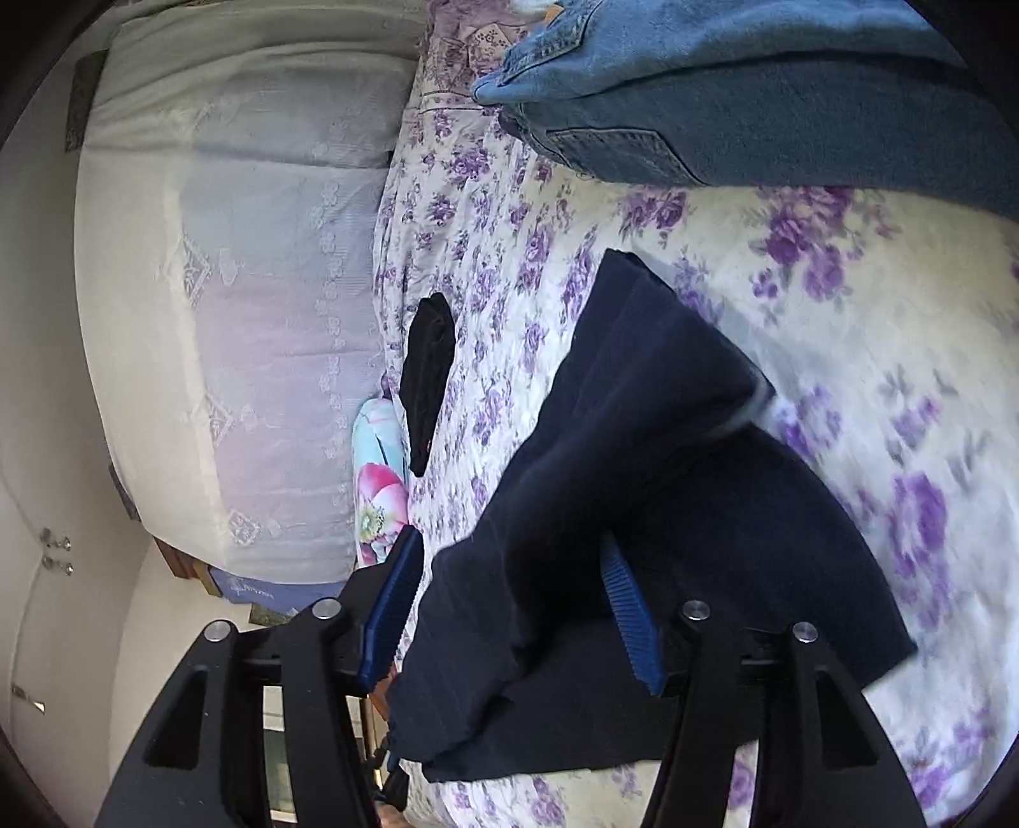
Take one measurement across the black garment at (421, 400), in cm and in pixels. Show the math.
True span ~ 33.3 cm
Opposite edges: (411, 470), (438, 293)
Span in the image = sqrt((438 - 411)**2 + (470 - 293)**2) = 179 px
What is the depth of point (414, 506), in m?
0.757
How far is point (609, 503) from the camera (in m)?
0.113
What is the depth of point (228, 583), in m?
1.552
